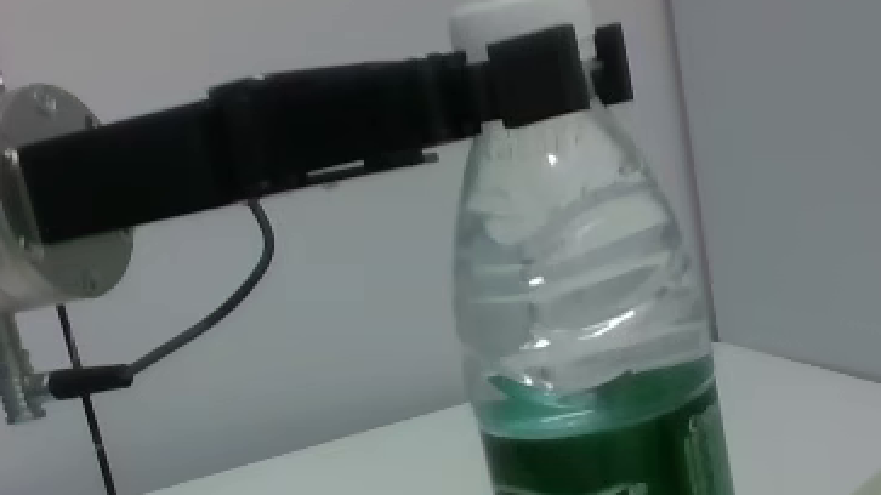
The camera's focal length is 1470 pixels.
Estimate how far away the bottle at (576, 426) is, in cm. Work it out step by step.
Actual size ≈ 5.8 cm
Edges: (483, 442), (717, 402)
Size in pixels = √((717 - 483)² + (442 - 402)²) = 237 px
Depth = focal length × actual size / size in pixels = 1470 × 5.8 / 237 = 36.0 cm
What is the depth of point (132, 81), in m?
0.749
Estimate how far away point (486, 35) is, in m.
0.330
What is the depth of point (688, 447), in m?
0.352
